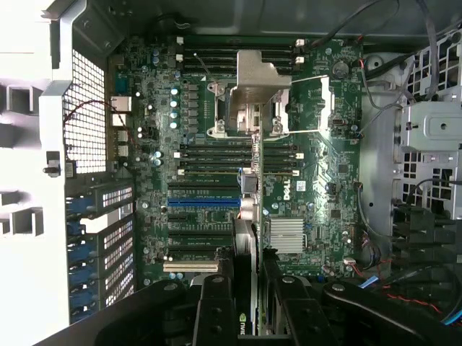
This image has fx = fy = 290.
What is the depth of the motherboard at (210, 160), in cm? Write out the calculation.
Actual size ≈ 30.0 cm
Edges: (119, 162), (358, 159)
Apparent size = √((358 − 119)² + (162 − 159)²) = 239 px
Distance from the camera = focal length × actual size / apparent size = 290 × 30.0 / 239 = 36.4 cm
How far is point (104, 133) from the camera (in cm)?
31.3
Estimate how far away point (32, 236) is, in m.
0.338
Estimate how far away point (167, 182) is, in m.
0.359
